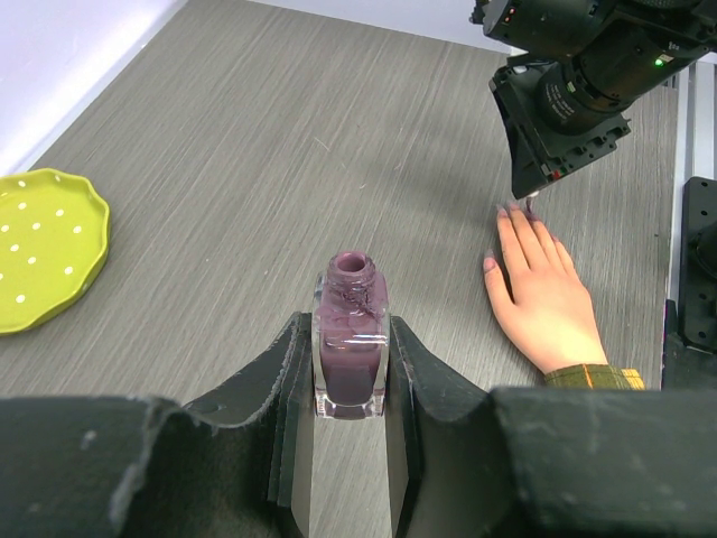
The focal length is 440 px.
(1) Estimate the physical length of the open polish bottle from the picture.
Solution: roughly 4.6 cm
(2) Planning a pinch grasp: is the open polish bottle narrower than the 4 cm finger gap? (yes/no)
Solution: yes
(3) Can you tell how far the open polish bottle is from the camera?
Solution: roughly 10.8 cm
